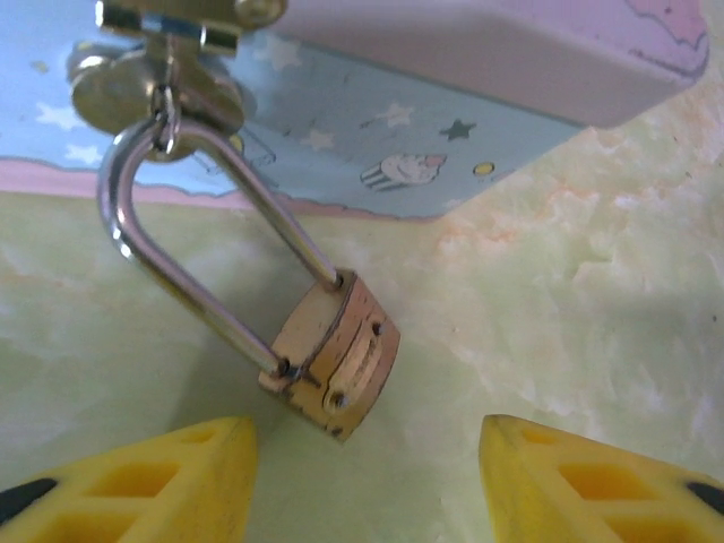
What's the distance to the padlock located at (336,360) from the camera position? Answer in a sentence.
The estimated depth of the padlock located at (336,360) from the camera is 89 millimeters.
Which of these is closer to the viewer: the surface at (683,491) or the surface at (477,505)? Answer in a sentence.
When the surface at (683,491) and the surface at (477,505) are compared by distance to the camera, the closer is the surface at (683,491).
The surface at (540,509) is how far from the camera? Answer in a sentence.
Along the camera's viewing axis, the surface at (540,509) is 65 millimeters out.
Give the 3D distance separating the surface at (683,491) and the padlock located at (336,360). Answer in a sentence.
Taking depth into account, the surface at (683,491) and the padlock located at (336,360) are 58 millimeters apart.
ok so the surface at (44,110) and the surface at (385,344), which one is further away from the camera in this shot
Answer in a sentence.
Between the surface at (44,110) and the surface at (385,344), the object deeper in the scene is the surface at (385,344).
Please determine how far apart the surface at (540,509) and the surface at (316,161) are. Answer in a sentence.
A straight line from the surface at (540,509) to the surface at (316,161) would be 71 millimeters long.
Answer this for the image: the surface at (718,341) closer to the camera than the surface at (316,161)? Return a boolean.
False
